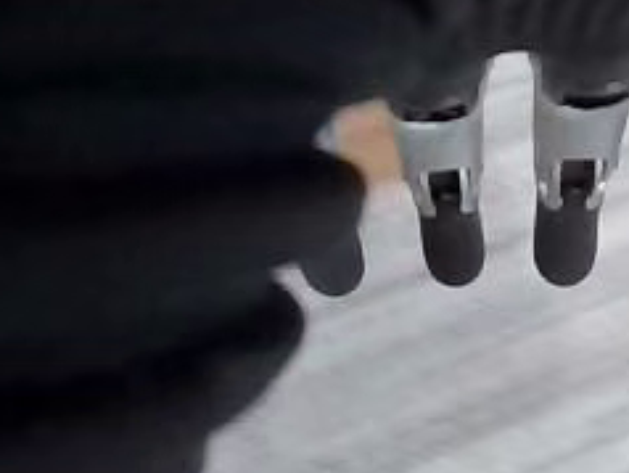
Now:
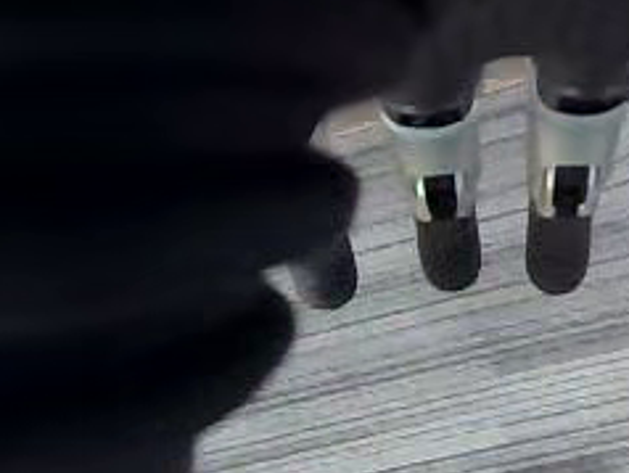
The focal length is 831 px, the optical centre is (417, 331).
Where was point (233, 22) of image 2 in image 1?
on the gripper
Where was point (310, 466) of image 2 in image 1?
out of view
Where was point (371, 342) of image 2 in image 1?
out of view
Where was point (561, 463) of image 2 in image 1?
out of view
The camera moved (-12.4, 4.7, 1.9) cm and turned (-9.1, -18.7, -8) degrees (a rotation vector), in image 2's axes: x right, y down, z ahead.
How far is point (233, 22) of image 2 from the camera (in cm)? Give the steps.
Same point in image 1: it moves with the camera, so can't triangulate
Estimated depth ≈ 5.6 cm
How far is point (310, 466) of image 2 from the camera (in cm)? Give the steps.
Same point in image 1: out of view, so can't triangulate
Estimated depth ≈ 61.2 cm
